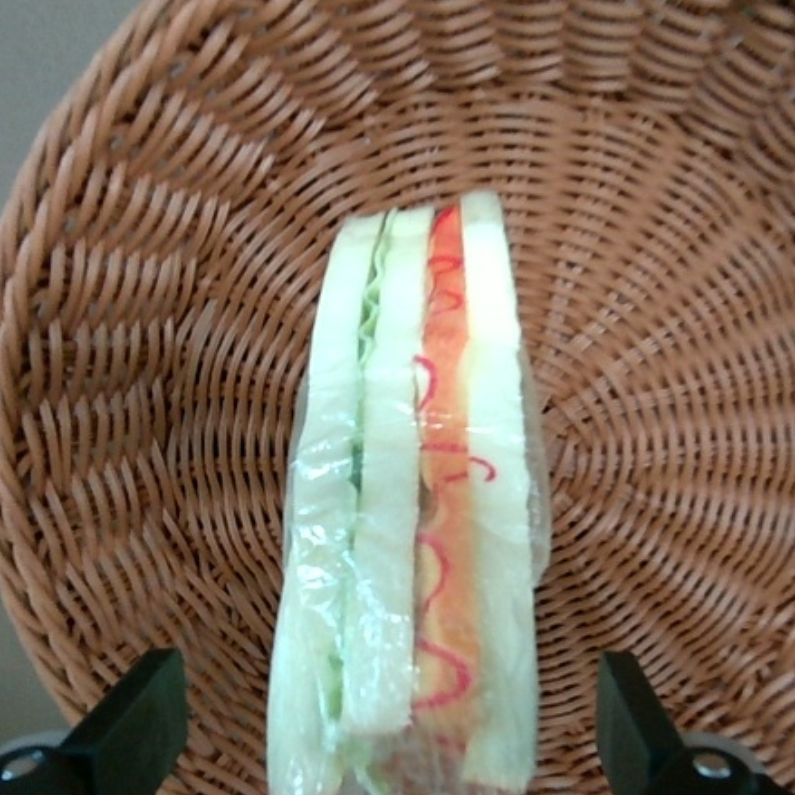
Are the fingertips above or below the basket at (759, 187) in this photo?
In the photo, the fingertips are below the basket at (759, 187).
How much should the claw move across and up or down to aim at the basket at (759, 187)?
Just 4.2 inches to the right and 4.6 inches up.
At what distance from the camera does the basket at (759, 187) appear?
I'd say 8.3 inches.
